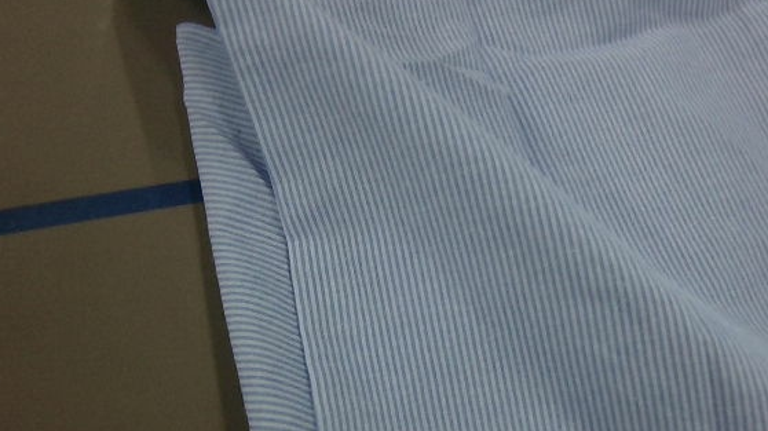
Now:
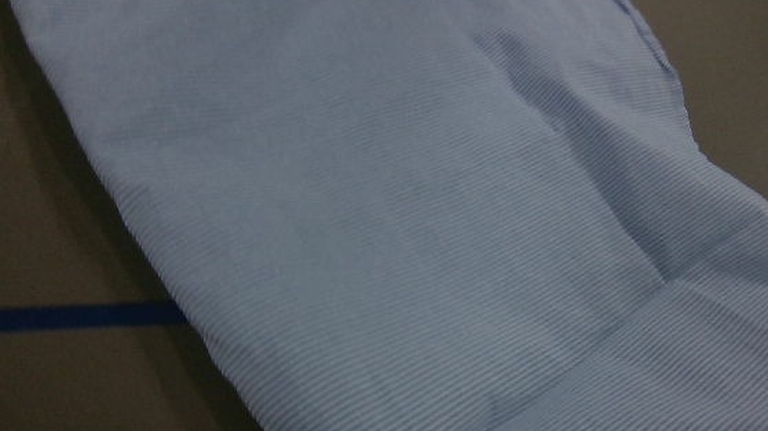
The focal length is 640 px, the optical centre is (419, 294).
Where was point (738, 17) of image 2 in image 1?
out of view
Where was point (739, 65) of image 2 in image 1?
out of view
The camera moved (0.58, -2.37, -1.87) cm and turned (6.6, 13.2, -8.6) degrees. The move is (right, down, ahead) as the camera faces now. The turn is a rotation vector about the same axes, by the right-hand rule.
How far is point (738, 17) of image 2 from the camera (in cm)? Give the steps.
Same point in image 1: out of view, so can't triangulate
Estimated depth ≈ 52.8 cm
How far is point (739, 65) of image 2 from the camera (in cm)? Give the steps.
Same point in image 1: out of view, so can't triangulate
Estimated depth ≈ 49.8 cm
